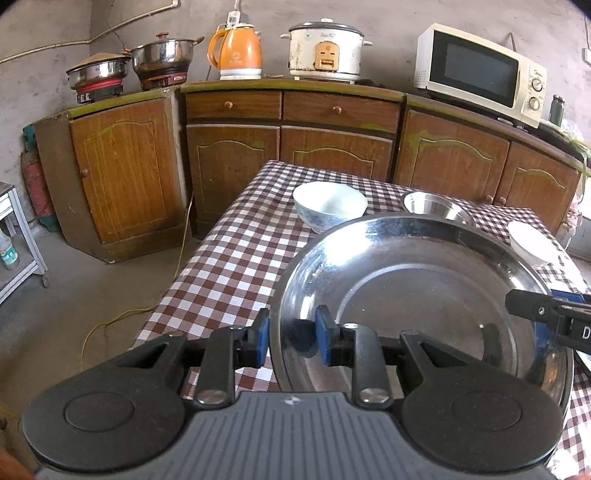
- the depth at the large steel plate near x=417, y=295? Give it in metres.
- 0.185 metres.
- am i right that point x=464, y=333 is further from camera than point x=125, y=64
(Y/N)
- N.
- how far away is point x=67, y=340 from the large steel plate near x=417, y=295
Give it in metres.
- 1.082 metres.
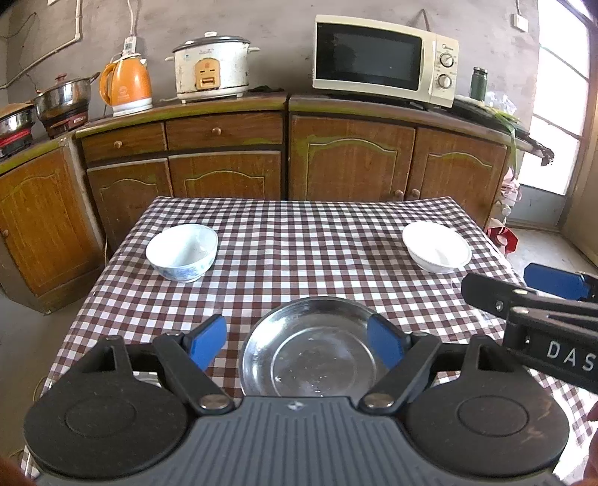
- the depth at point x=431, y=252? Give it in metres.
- 0.545 metres.
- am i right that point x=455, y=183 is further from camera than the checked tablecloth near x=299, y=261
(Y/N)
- Y.
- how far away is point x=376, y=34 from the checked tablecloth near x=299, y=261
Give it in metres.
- 0.707 metres.
